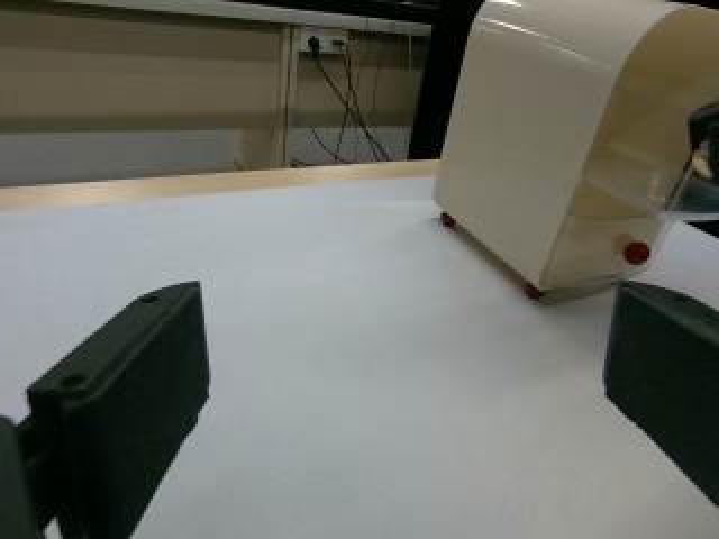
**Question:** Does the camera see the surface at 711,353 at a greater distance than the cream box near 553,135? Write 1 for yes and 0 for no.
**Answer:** 0

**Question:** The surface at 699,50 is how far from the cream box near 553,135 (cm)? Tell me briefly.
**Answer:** approx 11.6cm

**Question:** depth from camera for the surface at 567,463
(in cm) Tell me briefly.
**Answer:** 25.3cm from the camera.

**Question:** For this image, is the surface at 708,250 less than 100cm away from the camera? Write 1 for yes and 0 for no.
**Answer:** 1

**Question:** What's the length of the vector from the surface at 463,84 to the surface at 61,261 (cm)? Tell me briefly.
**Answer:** Best guess: 33.9cm.

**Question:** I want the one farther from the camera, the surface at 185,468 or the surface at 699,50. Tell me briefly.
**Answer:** Farther: the surface at 699,50

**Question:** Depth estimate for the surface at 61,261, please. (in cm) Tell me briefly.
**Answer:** Around 34.6cm.

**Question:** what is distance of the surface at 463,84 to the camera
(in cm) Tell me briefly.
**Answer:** 40.7cm, roughly.

